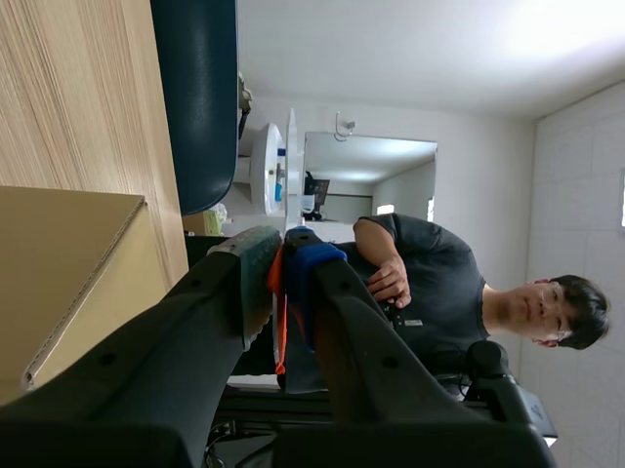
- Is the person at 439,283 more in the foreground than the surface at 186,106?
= Nope.
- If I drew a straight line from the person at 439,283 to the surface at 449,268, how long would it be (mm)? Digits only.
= 52
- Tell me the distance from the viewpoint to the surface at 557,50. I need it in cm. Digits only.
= 167.6
